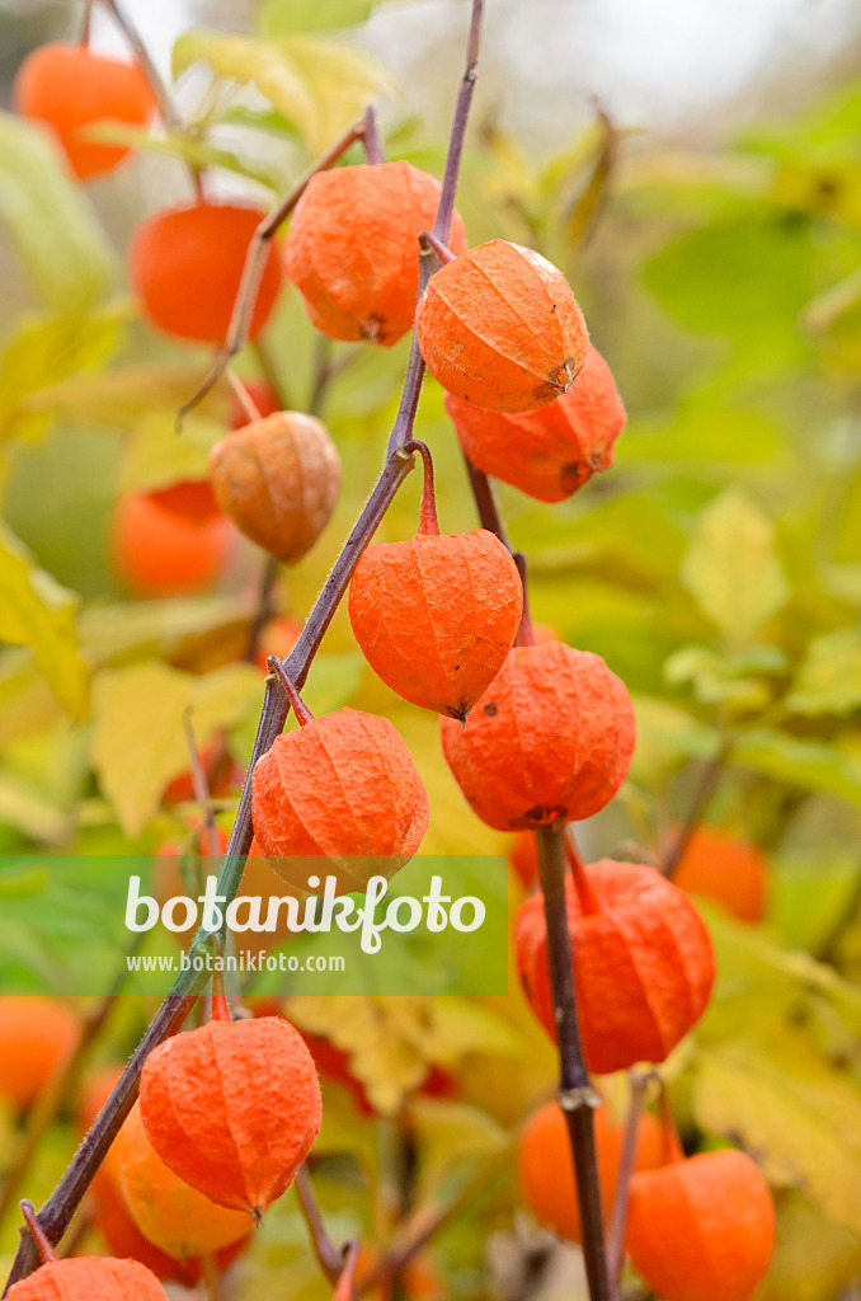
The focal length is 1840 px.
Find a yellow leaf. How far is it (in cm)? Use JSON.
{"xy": [292, 76], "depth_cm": 55.6}
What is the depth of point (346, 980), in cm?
60.2
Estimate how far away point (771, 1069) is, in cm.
61.1
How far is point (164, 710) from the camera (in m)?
0.608
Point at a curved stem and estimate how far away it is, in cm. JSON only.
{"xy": [258, 267], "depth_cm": 41.7}
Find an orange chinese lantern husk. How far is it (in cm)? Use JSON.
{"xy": [622, 963], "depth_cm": 42.2}
